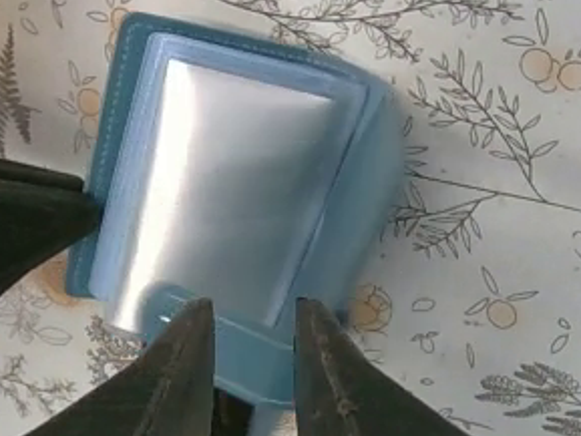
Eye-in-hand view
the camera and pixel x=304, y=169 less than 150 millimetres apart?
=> No.
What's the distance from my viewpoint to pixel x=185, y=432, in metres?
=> 0.104 metres.
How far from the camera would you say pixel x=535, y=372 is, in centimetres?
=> 24.8 centimetres.
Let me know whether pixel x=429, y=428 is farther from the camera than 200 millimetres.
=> No.
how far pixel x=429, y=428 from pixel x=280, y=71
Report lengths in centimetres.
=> 14.5 centimetres.
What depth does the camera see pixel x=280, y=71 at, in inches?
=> 8.5 inches.
